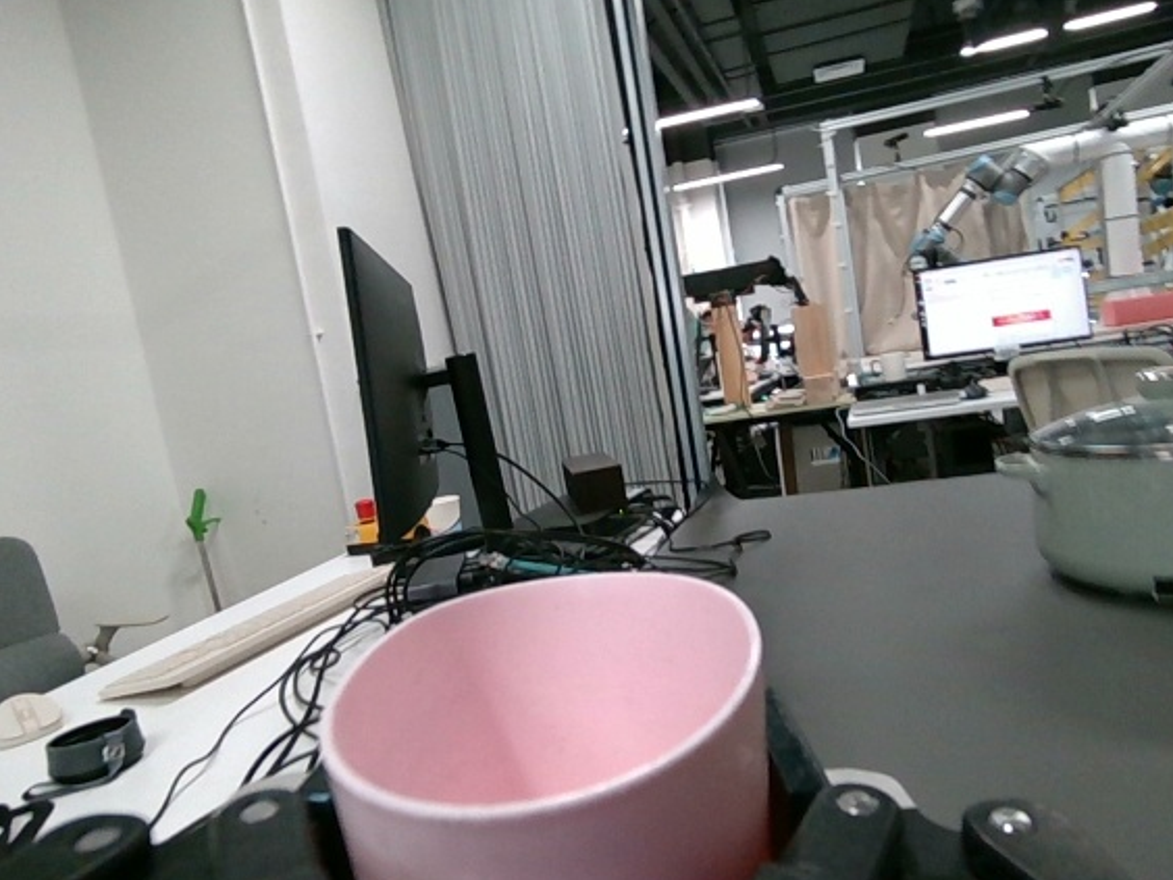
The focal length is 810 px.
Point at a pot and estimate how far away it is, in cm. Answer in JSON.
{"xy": [1169, 492], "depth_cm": 67.2}
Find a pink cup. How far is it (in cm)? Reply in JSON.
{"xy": [556, 760], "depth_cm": 16.5}
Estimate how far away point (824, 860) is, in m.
0.097
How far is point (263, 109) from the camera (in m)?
2.250
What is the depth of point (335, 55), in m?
2.434
